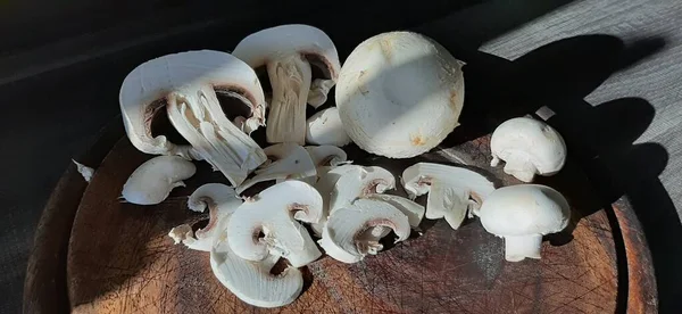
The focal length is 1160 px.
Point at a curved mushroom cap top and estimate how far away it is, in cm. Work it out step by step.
Location: (176, 80)
Edges: (121, 109), (250, 67)
Span in the image = √((250 - 121)² + (109 - 67)²) = 136 px
True span ≈ 6.9 cm
Distance = focal length · true span / span in the image = 1160 · 6.9 / 136 = 58.9 cm
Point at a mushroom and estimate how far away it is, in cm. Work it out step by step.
Location: (196, 109)
Edges: (125, 77), (264, 154)
Span in the image = √((264 - 125)² + (154 - 77)²) = 159 px
True span ≈ 8.1 cm
Distance = focal length · true span / span in the image = 1160 · 8.1 / 159 = 59.1 cm
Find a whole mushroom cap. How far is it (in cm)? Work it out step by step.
Location: (399, 94)
Edges: (343, 126), (459, 62)
Span in the image = √((459 - 343)² + (126 - 62)²) = 132 px
True span ≈ 6.5 cm
Distance = focal length · true span / span in the image = 1160 · 6.5 / 132 = 57.1 cm
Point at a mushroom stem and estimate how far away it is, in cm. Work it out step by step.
Location: (213, 132)
Edges: (175, 92), (249, 171)
Span in the image = √((249 - 175)² + (171 - 92)²) = 108 px
True span ≈ 5.5 cm
Distance = focal length · true span / span in the image = 1160 · 5.5 / 108 = 59.1 cm
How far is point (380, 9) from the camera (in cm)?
76.7
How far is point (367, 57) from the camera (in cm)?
56.7
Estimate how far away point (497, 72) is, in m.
0.708
